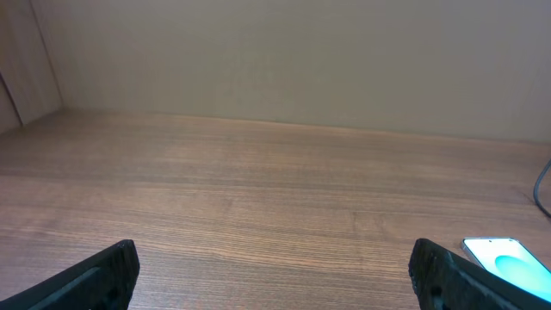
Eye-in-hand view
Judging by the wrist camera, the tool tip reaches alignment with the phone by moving down.
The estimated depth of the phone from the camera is 31.7 centimetres.
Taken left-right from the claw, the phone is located 25.8 centimetres to the right.
